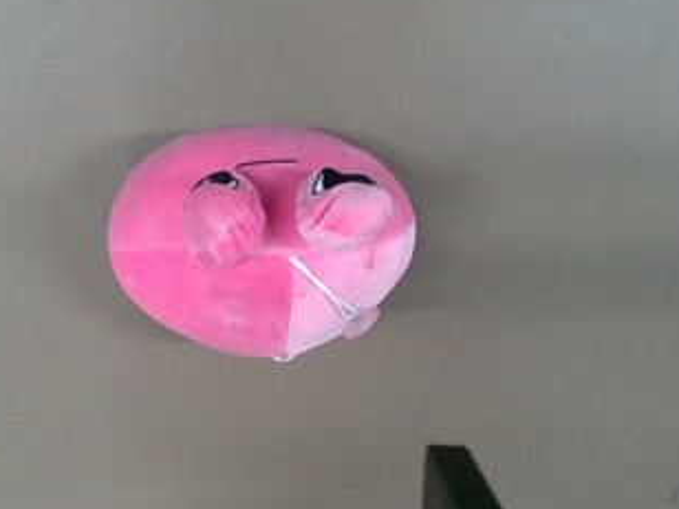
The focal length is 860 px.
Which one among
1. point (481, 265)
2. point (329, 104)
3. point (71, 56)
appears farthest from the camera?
point (481, 265)

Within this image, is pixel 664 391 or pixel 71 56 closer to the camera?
pixel 71 56

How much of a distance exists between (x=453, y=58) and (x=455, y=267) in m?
0.153

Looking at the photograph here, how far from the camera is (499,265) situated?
65.5 cm

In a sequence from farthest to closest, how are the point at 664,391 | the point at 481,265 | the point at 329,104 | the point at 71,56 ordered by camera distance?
the point at 664,391
the point at 481,265
the point at 329,104
the point at 71,56

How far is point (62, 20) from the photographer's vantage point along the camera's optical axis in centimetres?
56.6

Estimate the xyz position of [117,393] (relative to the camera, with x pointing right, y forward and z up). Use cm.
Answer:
(-16.5, 63.1, -10.3)

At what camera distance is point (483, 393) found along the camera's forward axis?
675mm

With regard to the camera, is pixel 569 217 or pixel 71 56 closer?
pixel 71 56

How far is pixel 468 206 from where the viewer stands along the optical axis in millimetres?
641

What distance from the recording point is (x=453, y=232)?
644 mm

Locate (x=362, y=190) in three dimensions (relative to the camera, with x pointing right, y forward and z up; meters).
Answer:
(0.011, 0.436, 0.033)

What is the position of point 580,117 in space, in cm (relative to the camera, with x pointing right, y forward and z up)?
(17.3, 64.0, 10.0)

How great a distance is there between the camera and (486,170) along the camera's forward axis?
25.10 inches

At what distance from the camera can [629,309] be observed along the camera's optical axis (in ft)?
2.224

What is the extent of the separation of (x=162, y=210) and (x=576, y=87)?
1.059 feet

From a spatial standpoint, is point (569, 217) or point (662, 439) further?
point (662, 439)

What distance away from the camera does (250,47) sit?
0.591 meters

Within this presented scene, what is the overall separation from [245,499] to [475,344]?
8.21 inches

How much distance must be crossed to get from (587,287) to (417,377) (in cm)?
14.3

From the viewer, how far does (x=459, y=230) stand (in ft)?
2.113

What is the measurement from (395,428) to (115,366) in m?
0.215

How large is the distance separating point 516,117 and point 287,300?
9.67 inches
